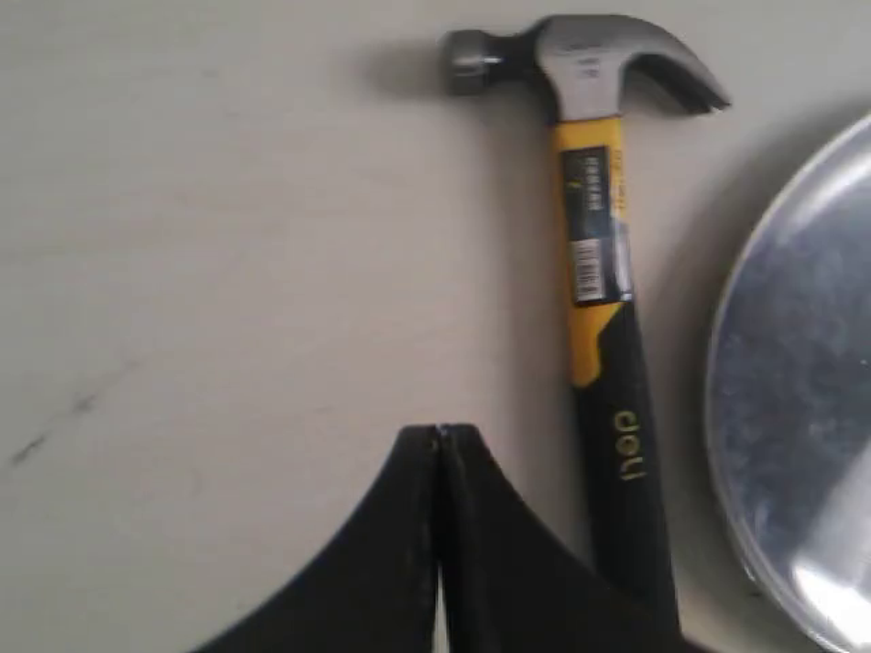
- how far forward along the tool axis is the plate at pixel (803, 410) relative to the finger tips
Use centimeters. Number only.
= 16
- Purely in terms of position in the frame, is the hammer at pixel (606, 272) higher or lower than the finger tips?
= higher
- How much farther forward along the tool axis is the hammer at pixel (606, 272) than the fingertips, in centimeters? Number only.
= 14
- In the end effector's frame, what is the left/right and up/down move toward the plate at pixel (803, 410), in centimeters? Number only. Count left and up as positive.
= [-16, -8]
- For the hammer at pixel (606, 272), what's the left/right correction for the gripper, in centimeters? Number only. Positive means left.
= -6
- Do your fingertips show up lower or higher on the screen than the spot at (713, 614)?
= higher
